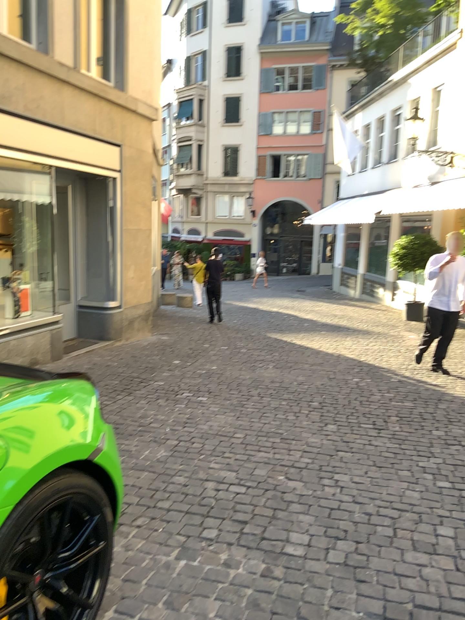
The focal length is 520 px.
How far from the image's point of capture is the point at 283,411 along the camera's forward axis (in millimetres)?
4555

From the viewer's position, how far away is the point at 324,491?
3160 mm

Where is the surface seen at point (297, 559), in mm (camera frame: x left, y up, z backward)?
(-311, -1200, -2418)

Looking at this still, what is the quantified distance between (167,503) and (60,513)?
131cm

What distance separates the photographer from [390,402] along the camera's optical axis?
4.86 metres

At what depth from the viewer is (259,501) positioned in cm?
299

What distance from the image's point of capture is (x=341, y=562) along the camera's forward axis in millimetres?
2412

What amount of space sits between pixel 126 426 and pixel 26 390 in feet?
7.67

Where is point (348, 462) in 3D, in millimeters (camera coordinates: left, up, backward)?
(-828, -1126, -3650)

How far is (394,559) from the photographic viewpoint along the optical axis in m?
2.43

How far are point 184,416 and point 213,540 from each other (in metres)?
1.80

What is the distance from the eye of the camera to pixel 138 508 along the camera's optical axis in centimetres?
285

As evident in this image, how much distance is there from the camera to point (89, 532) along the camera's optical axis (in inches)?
74.8

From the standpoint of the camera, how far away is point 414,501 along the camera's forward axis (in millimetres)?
3016

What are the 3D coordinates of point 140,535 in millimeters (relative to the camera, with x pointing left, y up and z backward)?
(456, -1162, -2586)
